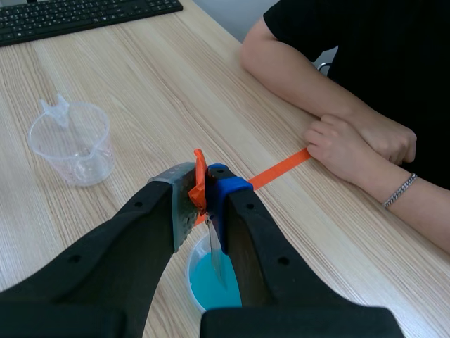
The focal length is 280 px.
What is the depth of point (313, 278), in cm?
6.1
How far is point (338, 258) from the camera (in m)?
0.37
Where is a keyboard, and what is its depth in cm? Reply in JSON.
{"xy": [71, 15], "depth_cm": 59.8}
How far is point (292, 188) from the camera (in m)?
0.43
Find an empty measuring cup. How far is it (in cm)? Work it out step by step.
Location: (71, 144)
Edge pixels: (59, 174), (90, 103)
Size in the image = √((90 − 59)² + (174 − 103)²) = 77 px
Real size ≈ 10.0 cm
Distance = focal length × real size ÷ size in the image = 280 × 10.0 ÷ 77 = 36.4 cm
